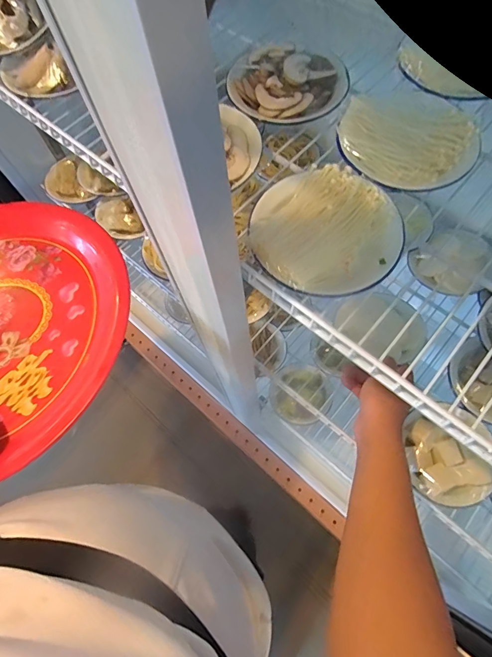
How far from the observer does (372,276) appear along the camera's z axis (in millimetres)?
324

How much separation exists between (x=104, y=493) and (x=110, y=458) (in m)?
1.08

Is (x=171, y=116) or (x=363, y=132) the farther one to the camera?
(x=363, y=132)

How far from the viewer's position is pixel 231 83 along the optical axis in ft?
1.42

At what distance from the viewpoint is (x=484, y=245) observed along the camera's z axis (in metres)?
0.57

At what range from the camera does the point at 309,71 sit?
429mm

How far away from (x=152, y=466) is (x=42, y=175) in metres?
1.00

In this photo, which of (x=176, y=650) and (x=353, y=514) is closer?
(x=176, y=650)

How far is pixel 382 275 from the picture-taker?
12.69 inches

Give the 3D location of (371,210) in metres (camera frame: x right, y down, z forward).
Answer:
(0.115, -0.108, 0.349)

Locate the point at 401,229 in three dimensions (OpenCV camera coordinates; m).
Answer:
(0.138, -0.088, 0.339)

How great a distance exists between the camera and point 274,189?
0.37m

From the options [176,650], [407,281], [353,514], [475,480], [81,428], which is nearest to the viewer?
[176,650]

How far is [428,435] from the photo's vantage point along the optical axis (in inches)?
20.28

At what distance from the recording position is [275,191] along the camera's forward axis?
36.6cm

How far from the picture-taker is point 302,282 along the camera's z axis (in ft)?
1.05

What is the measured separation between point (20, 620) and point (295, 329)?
74.9cm

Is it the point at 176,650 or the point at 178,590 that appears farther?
the point at 178,590

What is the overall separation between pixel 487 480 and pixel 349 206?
15.64 inches

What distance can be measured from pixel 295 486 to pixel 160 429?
899mm

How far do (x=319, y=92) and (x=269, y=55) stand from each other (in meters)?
0.08

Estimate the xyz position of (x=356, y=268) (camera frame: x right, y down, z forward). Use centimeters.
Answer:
(9.9, -5.4, 34.1)

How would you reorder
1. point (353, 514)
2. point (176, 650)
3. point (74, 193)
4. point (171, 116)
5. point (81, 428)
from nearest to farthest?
point (171, 116) < point (176, 650) < point (353, 514) < point (74, 193) < point (81, 428)
